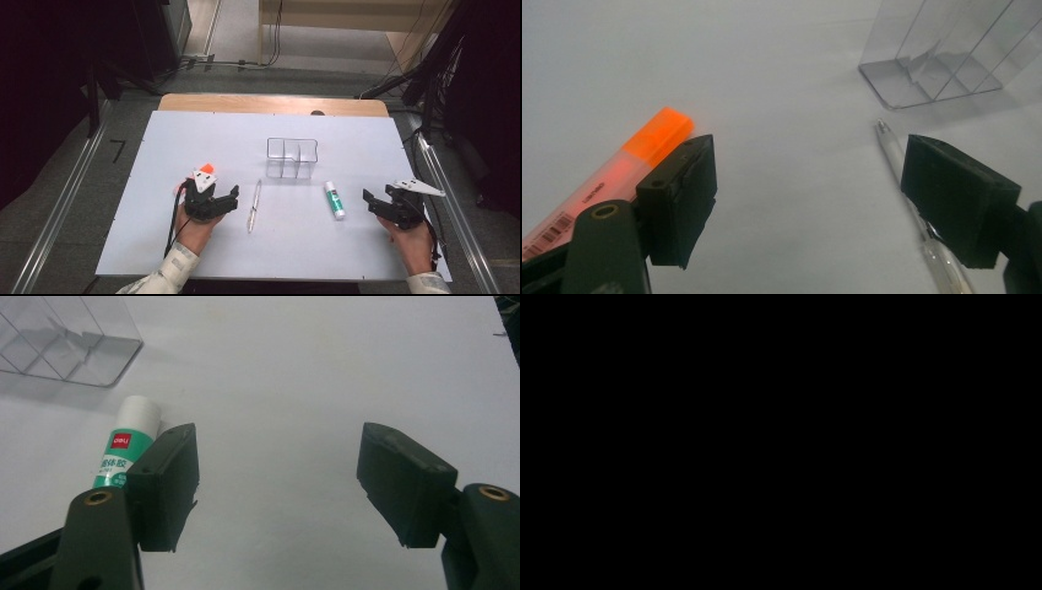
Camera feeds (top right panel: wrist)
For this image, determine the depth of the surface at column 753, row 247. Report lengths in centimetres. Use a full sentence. From the look of it, the surface at column 753, row 247 is 14.5 cm from the camera.
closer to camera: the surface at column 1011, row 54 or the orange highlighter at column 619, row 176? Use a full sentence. Between the surface at column 1011, row 54 and the orange highlighter at column 619, row 176, the one that comes first in depth is the orange highlighter at column 619, row 176.
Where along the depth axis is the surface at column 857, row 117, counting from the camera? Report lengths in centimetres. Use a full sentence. Along the camera's viewing axis, the surface at column 857, row 117 is 20.7 cm out.
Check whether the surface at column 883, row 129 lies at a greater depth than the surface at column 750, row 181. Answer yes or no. yes
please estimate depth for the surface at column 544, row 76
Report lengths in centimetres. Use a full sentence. The surface at column 544, row 76 is at a depth of 20.5 cm.
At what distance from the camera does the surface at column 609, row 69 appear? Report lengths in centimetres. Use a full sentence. Measured from the camera, the surface at column 609, row 69 is 21.5 cm away.
